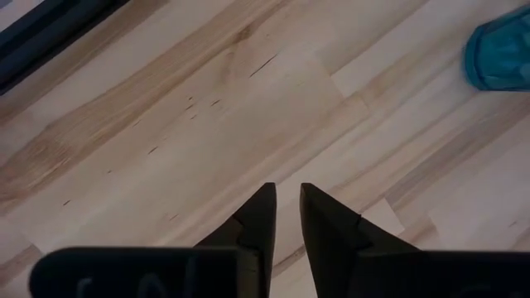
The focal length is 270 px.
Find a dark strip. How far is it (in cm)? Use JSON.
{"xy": [50, 37], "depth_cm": 17.5}
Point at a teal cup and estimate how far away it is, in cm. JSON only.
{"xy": [499, 56], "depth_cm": 20.7}
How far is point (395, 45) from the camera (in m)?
0.223
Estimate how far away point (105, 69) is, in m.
0.195
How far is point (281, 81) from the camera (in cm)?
21.4
